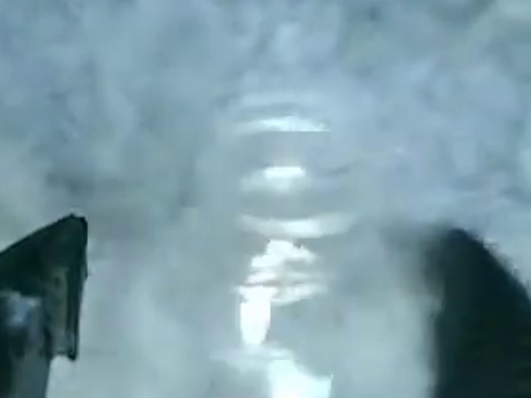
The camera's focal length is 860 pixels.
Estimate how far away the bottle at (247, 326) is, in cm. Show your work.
Actual span ≈ 3.4 cm
Edges: (123, 308), (346, 342)
Span in pixels = √((346 − 123)² + (342 − 308)²) = 226 px
Depth = focal length × actual span ÷ span in pixels = 860 × 3.4 ÷ 226 = 12.9 cm
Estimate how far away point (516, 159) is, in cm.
11.0
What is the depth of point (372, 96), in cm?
10.8
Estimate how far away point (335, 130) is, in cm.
11.1
